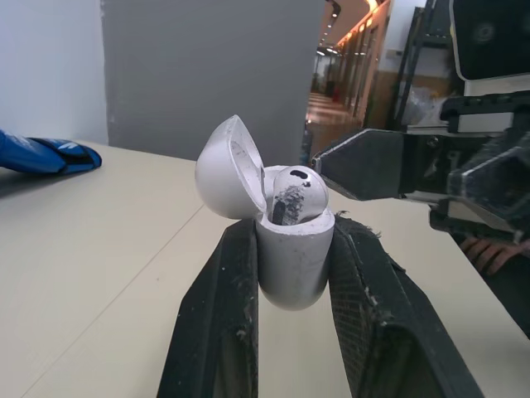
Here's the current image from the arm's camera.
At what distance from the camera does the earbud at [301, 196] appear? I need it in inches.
3.2
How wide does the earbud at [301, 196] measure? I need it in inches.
0.6
